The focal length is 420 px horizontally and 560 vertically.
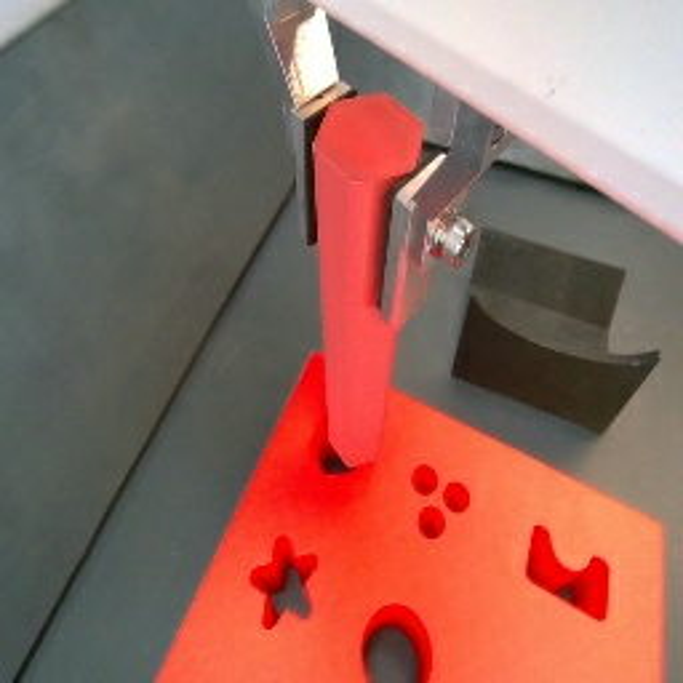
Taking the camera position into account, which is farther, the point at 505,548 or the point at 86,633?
the point at 86,633

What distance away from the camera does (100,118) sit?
1.080 ft

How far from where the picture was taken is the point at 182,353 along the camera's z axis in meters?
0.352

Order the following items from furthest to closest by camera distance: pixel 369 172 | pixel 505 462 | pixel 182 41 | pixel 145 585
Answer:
pixel 182 41 → pixel 145 585 → pixel 505 462 → pixel 369 172

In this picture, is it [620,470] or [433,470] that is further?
[620,470]

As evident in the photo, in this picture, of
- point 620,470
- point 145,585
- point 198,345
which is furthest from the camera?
point 198,345

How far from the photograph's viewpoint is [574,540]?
0.237 m

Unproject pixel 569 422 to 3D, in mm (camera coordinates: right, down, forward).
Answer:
(185, 46, 325)

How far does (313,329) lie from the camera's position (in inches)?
14.81

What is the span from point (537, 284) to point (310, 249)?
0.213 m

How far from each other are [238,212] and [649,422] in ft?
1.239

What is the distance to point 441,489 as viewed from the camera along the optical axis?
0.833ft

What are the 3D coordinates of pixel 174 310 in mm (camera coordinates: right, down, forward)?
(-134, -21, 352)

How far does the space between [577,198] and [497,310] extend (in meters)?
0.167

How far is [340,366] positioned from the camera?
184 mm

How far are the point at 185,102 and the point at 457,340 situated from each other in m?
0.295

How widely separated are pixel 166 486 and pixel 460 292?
0.924 feet

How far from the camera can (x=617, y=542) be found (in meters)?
0.235

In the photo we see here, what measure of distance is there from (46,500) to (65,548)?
0.028 metres

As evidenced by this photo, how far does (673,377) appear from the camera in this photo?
1.115ft

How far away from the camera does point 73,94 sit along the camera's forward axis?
318mm

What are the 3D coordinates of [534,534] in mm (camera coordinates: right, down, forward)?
(121, 86, 249)

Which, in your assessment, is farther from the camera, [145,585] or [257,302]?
[257,302]
